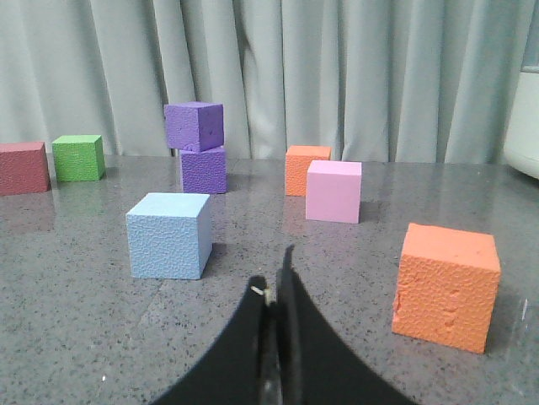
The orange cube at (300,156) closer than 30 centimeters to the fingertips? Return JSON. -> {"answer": false}
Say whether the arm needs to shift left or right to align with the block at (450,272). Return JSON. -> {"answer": "right"}
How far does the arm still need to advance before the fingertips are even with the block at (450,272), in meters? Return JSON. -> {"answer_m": 0.121}
